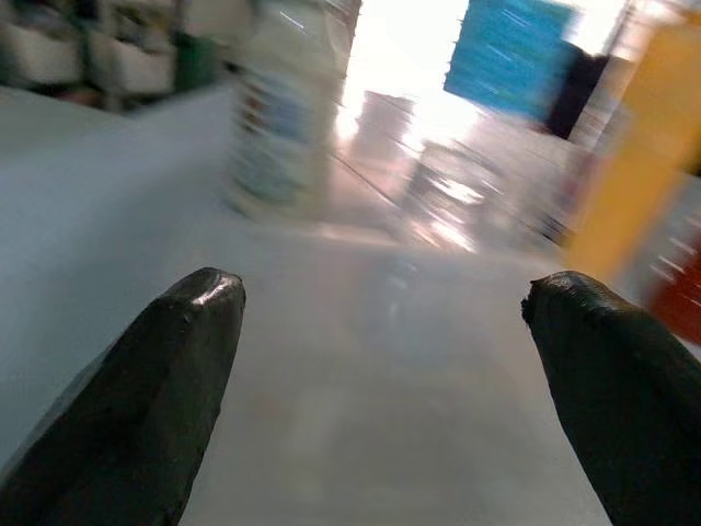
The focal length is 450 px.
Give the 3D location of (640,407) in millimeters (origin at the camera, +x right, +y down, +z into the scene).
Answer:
(42, 21, 65)

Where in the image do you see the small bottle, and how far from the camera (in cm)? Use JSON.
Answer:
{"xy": [278, 110], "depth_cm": 22.7}

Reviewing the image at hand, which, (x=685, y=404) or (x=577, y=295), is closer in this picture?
(x=685, y=404)

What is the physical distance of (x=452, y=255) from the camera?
0.281 meters

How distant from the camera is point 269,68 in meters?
0.218

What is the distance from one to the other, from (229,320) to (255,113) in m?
0.172

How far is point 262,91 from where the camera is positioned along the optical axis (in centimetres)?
22.3

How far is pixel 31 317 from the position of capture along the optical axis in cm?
15.8

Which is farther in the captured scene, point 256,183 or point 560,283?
point 256,183

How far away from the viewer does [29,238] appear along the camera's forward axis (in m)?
0.196

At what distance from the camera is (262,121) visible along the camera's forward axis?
0.232m

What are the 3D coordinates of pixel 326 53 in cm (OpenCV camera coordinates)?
(-1.3, -10.3, 21.8)

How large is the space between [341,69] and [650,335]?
194 millimetres

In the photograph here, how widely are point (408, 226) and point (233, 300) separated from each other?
219 millimetres

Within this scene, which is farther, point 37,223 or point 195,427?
point 37,223

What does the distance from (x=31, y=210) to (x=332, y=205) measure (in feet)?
0.545

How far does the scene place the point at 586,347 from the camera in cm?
7.6

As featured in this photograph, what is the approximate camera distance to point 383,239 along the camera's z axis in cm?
27.7

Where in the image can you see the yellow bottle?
(647, 153)
